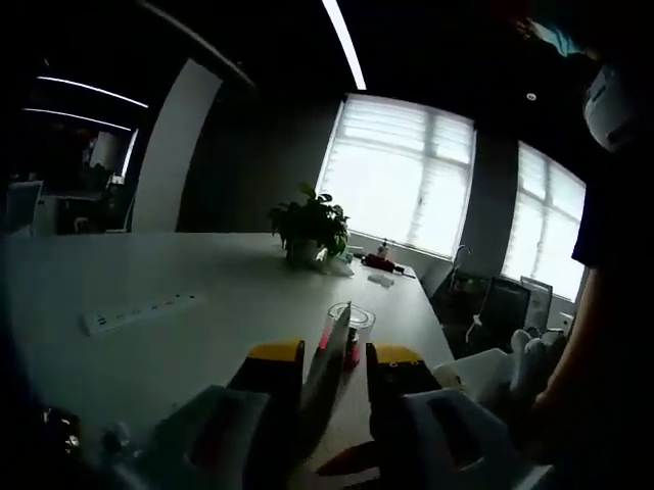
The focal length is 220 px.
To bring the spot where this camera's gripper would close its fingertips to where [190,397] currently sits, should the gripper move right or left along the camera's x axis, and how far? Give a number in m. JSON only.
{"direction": "left", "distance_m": 0.164}

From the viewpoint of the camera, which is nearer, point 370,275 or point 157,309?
point 157,309

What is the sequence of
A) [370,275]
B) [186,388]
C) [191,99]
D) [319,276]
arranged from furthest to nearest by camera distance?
[191,99] → [370,275] → [319,276] → [186,388]

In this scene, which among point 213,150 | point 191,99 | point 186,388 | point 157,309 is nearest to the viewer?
point 186,388

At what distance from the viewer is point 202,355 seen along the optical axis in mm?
247

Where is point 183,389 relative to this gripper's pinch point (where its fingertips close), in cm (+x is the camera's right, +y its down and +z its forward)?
(-17.8, 12.7, 4.7)

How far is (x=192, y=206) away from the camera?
2.800 metres

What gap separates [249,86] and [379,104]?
195.1 cm

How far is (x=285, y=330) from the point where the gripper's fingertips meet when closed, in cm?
31.6

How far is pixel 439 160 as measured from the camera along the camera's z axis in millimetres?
2133

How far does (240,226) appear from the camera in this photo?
2718mm

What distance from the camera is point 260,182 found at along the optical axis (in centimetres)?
261.9

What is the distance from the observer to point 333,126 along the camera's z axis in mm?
2384

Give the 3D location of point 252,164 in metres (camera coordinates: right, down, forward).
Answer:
(-1.053, -1.085, 2.642)

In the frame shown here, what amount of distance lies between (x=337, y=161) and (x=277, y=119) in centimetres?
108.9

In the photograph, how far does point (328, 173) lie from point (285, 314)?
2.280 m

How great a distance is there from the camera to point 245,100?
2628 millimetres

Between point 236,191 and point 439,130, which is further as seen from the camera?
point 236,191

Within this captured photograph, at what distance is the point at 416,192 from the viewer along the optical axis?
223.4 centimetres

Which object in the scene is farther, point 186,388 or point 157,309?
point 157,309

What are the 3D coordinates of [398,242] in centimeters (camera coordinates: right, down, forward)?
(74.3, -2.9, 230.8)

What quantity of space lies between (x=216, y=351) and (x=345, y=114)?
2857mm

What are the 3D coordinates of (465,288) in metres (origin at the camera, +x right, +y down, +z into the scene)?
(1.286, 0.414, 1.743)

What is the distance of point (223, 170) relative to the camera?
9.019 feet

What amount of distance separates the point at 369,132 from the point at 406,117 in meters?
0.516

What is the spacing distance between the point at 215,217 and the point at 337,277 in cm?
259.9

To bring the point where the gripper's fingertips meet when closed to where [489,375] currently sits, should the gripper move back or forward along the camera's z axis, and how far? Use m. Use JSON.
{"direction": "back", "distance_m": 0.041}
